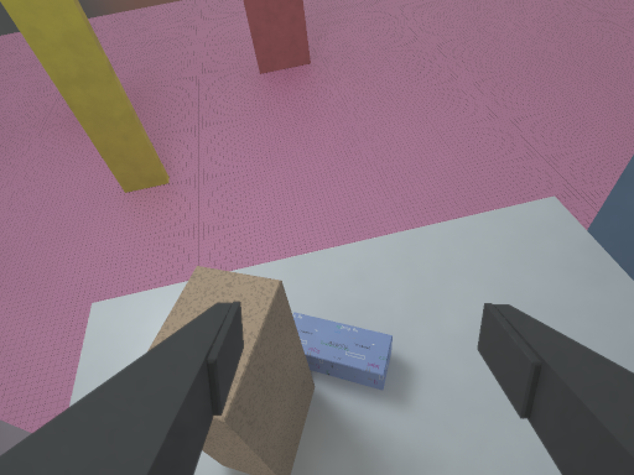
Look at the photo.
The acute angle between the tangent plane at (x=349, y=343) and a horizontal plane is 0 degrees.
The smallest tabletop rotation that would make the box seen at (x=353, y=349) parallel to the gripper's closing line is 17 degrees.
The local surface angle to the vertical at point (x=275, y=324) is 0 degrees.
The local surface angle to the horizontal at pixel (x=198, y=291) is 0 degrees.
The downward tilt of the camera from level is 48 degrees.
